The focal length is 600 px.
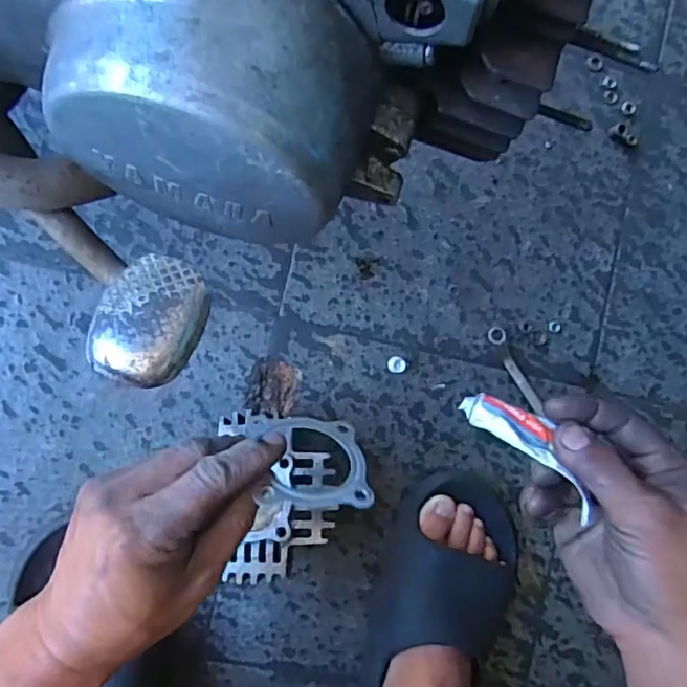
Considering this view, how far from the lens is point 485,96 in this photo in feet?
0.847

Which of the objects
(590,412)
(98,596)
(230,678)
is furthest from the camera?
(230,678)

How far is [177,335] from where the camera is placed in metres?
0.229

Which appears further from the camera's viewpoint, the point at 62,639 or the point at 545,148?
the point at 545,148

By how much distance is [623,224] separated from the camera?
0.556 m

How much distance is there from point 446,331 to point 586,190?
18.8 centimetres

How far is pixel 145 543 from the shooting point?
0.259m

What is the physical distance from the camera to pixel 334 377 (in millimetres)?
521

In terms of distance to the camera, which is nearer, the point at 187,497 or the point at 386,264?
the point at 187,497

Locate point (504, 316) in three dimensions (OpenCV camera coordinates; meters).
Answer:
(0.146, -0.024, 0.541)

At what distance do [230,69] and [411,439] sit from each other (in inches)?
15.41

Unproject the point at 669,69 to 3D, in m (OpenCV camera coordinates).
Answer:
(0.307, -0.258, 0.563)

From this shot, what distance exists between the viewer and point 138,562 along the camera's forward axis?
25.8cm

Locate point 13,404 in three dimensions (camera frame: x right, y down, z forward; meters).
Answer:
(-0.267, 0.050, 0.483)

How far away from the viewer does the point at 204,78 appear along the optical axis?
0.635ft

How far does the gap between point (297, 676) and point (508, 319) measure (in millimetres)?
364

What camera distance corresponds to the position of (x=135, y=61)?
19.3 cm

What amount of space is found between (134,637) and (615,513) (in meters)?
0.240

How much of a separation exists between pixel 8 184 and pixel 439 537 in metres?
0.404

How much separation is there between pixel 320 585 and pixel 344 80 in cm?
42.9

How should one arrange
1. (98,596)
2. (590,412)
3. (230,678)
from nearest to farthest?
(98,596)
(590,412)
(230,678)

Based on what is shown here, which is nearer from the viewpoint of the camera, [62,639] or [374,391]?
[62,639]

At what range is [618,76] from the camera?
1.813 ft
